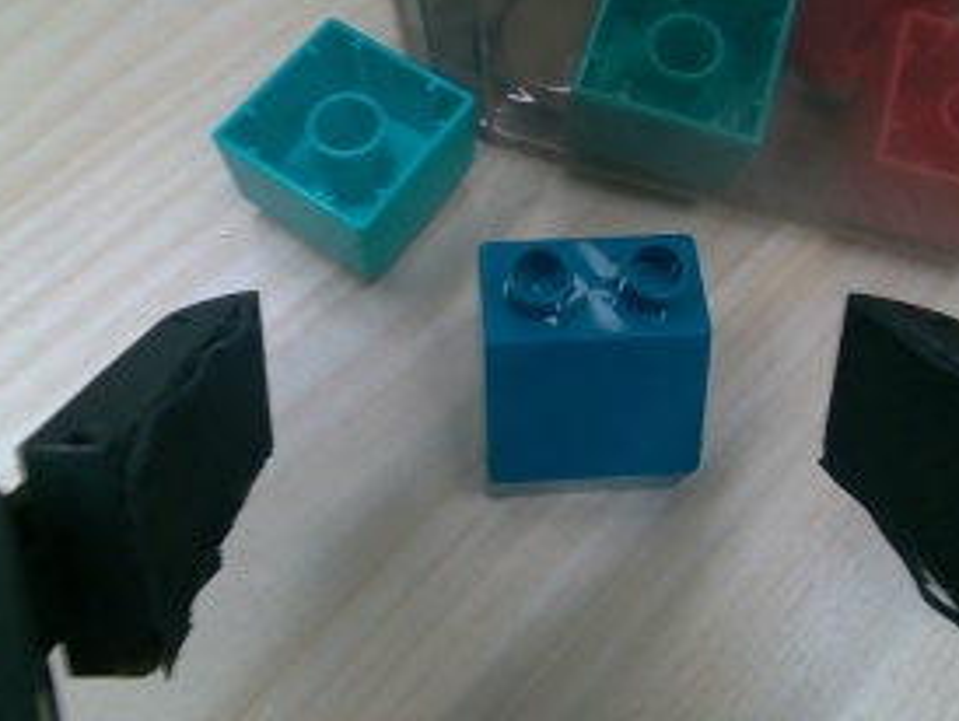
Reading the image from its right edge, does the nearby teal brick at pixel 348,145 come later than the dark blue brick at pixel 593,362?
yes
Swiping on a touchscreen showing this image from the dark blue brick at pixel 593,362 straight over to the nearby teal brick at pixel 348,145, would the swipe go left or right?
left
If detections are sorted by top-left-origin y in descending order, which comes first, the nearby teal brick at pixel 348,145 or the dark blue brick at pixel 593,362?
the dark blue brick
